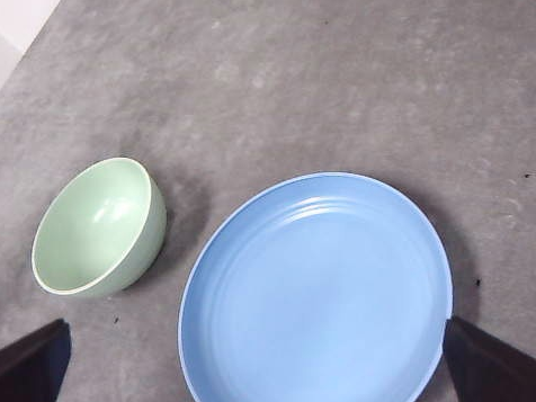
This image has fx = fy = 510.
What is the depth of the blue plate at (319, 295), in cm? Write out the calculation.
Physical size ~ 18.8 cm
Edges: (180, 315), (449, 315)
Apparent size = 449 - 180 = 269 px
Depth = focal length * physical size / apparent size = 510 * 18.8 / 269 = 35.6 cm
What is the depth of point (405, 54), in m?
0.439
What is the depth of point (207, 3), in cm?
64.1
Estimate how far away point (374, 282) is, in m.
0.348
